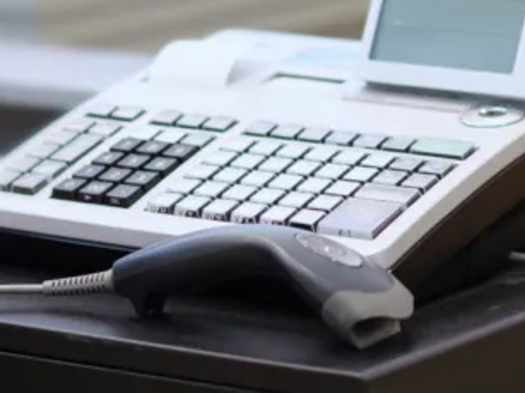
| est. length of the keyboard key near 359,219 | 5 centimetres. |
| the function key row near 363,140 z distance from camera | 196 centimetres. |
| true distance the keyboard key near 359,219 to the function key row near 363,140 | 11 centimetres. |
